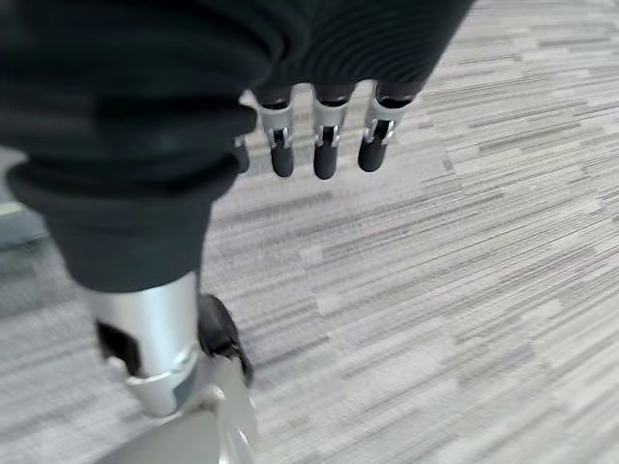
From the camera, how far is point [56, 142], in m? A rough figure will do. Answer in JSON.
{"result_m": 0.10}
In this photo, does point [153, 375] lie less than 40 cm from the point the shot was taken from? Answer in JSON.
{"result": true}
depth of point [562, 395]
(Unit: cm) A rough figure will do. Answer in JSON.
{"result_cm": 68}
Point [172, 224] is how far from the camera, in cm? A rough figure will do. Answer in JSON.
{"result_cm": 14}
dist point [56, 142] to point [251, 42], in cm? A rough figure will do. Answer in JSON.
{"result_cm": 7}
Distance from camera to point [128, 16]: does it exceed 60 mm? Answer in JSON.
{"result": true}
